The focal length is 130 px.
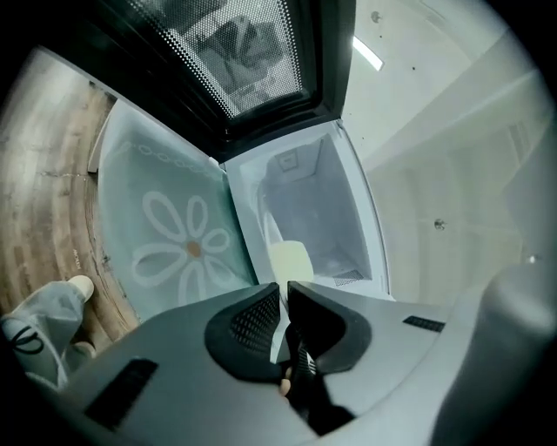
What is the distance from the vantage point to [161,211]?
11.1 cm

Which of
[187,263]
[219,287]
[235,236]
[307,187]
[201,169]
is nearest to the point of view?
[187,263]

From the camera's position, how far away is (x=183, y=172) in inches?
5.97

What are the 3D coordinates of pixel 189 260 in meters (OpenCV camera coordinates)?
(-0.103, 0.046, 0.129)

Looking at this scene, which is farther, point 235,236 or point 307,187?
point 307,187

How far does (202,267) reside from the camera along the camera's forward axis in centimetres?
14.3

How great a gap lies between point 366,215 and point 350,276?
16.9cm

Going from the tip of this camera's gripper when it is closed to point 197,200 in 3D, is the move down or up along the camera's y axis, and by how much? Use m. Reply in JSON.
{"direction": "up", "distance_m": 0.082}

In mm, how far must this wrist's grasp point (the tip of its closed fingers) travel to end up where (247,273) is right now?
146

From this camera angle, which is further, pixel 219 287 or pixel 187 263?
pixel 219 287

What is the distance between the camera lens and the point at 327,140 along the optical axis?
18.8 cm

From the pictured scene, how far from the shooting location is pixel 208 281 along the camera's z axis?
14.4 centimetres

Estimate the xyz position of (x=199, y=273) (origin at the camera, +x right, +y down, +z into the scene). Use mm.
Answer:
(-95, 63, 136)

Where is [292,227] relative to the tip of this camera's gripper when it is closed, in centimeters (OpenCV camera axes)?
(3.7, -2.8, 35.6)

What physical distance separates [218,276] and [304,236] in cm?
34.4

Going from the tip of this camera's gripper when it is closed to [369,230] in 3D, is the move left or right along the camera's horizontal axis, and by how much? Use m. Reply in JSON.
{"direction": "right", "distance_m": 0.133}

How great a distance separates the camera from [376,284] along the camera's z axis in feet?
0.621

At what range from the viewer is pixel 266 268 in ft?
0.726

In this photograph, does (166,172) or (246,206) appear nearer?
(166,172)

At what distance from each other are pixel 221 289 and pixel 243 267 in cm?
6.8

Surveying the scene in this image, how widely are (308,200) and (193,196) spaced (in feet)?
1.174

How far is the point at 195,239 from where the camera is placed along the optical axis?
0.485 feet

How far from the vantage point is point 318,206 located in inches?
17.22

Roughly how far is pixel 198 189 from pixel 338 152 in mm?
226

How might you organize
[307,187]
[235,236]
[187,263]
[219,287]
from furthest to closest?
1. [307,187]
2. [235,236]
3. [219,287]
4. [187,263]

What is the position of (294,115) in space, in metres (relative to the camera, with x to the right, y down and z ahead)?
(0.019, -0.137, 0.145)

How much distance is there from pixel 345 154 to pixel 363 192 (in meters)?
0.066
